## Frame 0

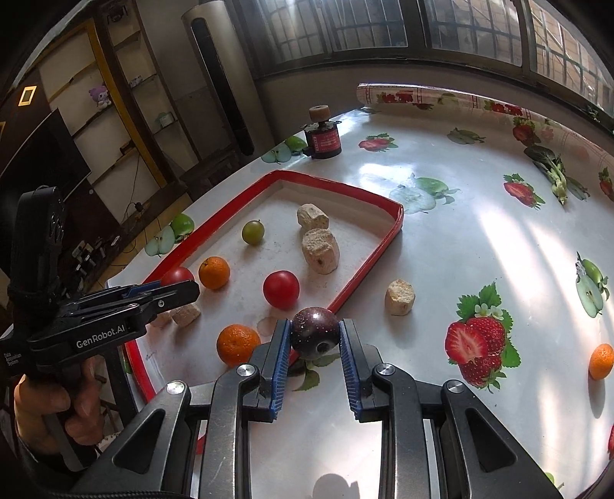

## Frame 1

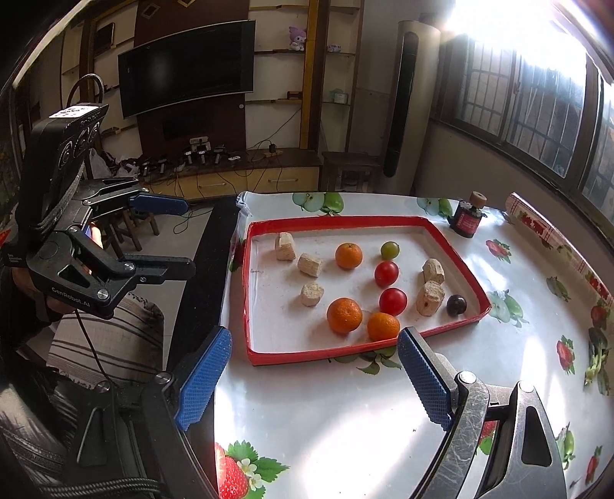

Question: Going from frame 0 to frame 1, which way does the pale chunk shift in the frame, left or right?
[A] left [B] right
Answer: B

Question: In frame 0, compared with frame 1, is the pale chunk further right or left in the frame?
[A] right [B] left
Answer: B

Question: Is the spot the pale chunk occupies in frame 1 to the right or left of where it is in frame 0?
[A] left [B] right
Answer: B

